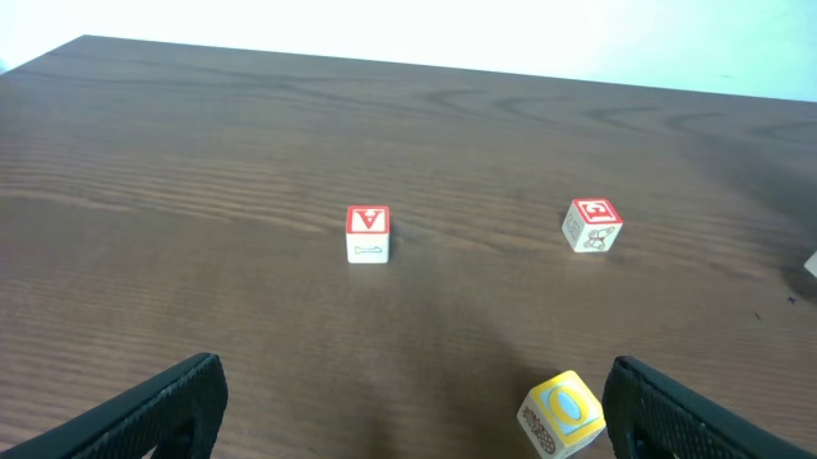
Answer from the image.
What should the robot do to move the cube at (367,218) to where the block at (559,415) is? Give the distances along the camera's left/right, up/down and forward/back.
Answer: Right by 10.5 centimetres, down by 9.9 centimetres, back by 9.6 centimetres.
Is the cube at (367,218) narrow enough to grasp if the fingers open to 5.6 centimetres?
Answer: Yes.
